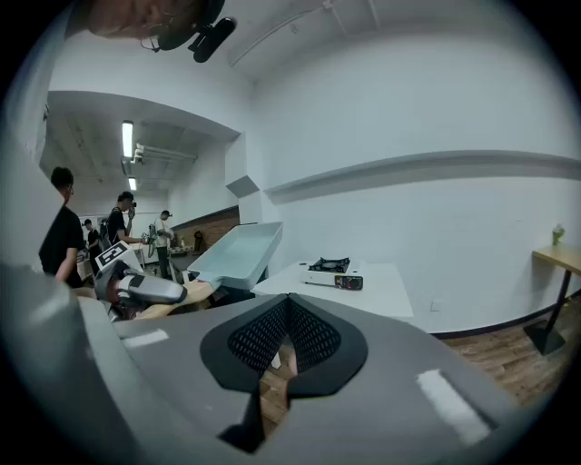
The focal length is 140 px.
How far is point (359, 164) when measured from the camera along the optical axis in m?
0.844

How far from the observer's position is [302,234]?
4.320ft

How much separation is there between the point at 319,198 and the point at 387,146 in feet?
2.201

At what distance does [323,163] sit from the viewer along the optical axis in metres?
0.976

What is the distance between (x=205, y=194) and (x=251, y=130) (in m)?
1.583

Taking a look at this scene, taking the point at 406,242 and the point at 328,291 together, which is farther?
the point at 406,242

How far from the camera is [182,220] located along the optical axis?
3.247 m

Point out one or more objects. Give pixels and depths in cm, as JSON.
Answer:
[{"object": "white counter", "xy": [386, 291], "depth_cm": 52.1}]

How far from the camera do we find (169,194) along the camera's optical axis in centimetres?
437.9

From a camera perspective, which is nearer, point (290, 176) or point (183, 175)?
point (290, 176)

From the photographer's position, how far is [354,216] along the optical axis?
1.034 meters

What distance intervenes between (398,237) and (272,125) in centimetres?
154.3

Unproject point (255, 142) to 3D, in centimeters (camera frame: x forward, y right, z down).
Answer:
(131.6, -38.6, -93.4)

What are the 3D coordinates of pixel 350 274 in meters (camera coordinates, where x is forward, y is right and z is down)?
(0.612, 0.287, 0.223)

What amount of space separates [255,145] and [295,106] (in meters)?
0.570

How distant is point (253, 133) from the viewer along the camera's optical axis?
1.302 metres

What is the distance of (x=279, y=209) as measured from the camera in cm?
146.2

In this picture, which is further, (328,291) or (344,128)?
(344,128)
